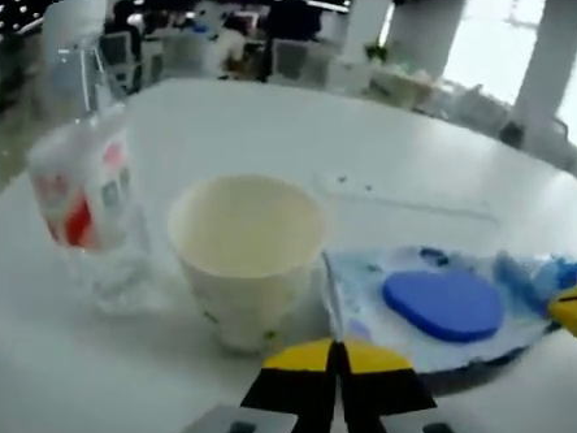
In the comparison between point 246,371 and point 308,311, the closer to the camera is point 246,371.
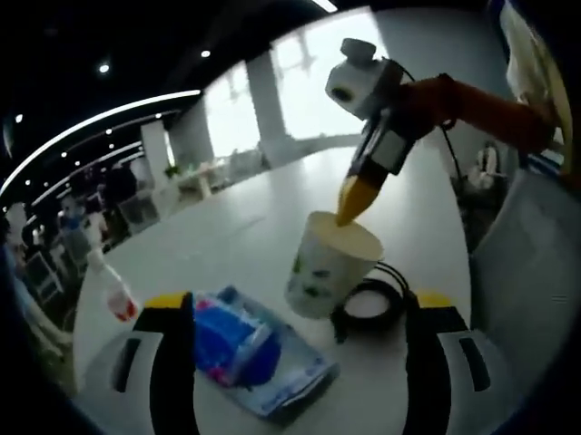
In the comparison between point 198,286 and point 268,215, the closer to the camera is point 198,286.
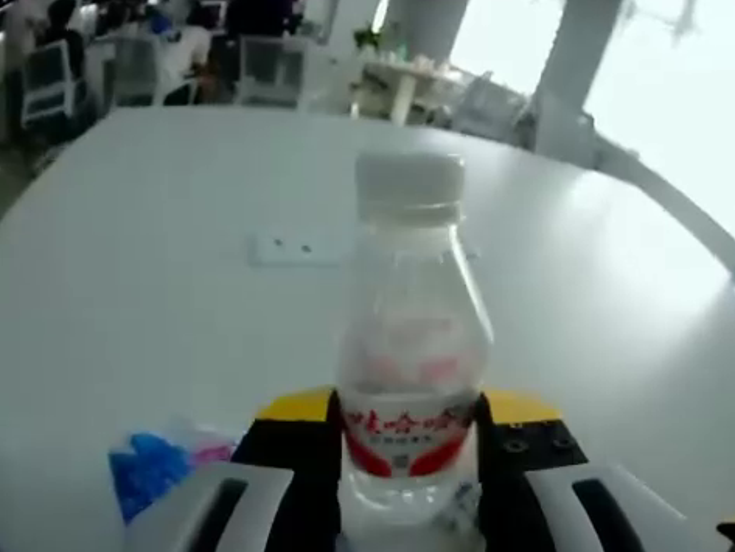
In the comparison between point 597,367 and point 656,279, the closer to the camera is point 597,367.
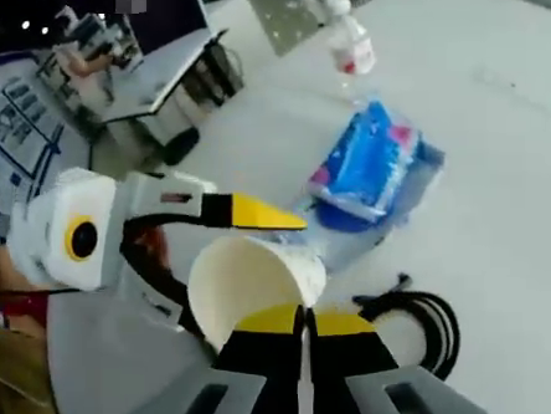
In the comparison between point 459,308 and point 101,335, the closer to the camera is point 459,308.
